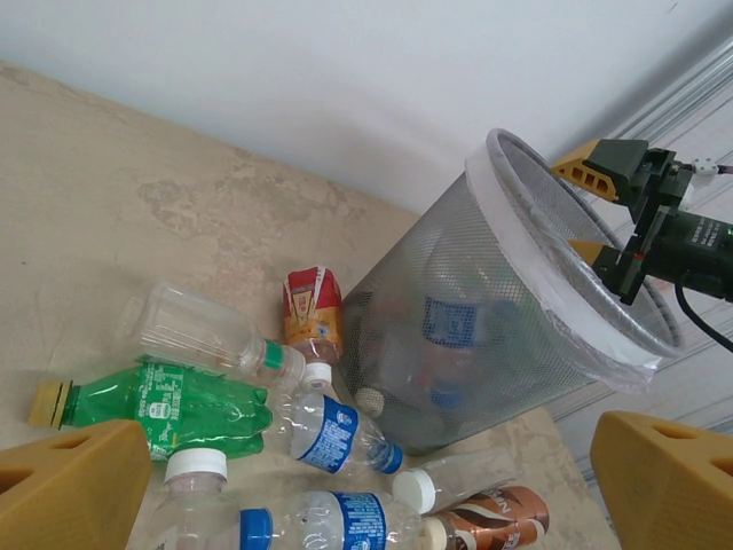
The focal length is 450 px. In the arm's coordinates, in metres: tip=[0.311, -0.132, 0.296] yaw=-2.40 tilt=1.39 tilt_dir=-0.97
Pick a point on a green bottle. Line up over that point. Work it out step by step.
Green bottle: pixel (173, 401)
Going straight down, the gripper lands: below the image
Error right in the image ≈ 0.007 m
Error up in the image ≈ 0.138 m
Image right, in the arm's axes = (cos(yaw), sin(yaw)) = (cos(-2.40), sin(-2.40)) = (-0.737, -0.675)
Image up, in the arm's axes = (-sin(yaw), cos(yaw)) = (0.675, -0.737)
Move = error right * image right + error up * image up = 0.007 * (-0.737, -0.675) + 0.138 * (0.675, -0.737) = (0.088, -0.106) m
Goal = tip + move = (0.311, -0.132) + (0.088, -0.106) = (0.399, -0.238) m
Length of the move = sqrt(0.088^2 + (-0.106)^2) = 0.138 m
Lined up to begin with (within 0.02 m)? 0.138 >= 0.02, so no
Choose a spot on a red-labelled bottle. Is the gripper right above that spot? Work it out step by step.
Red-labelled bottle: pixel (312, 313)
Going straight down, the gripper lands: below the image
Error right in the image ≈ 0.102 m
Error up in the image ≈ 0.276 m
Image right, in the arm's axes = (cos(yaw), sin(yaw)) = (cos(-2.40), sin(-2.40)) = (-0.737, -0.675)
Image up, in the arm's axes = (-sin(yaw), cos(yaw)) = (0.675, -0.737)
Move = error right * image right + error up * image up = 0.102 * (-0.737, -0.675) + 0.276 * (0.675, -0.737) = (0.111, -0.272) m
Goal = tip + move = (0.311, -0.132) + (0.111, -0.272) = (0.422, -0.404) m
Length of the move = sqrt(0.111^2 + (-0.272)^2) = 0.294 m
Lined up (within 0.02 m)? 0.294 >= 0.02, so no
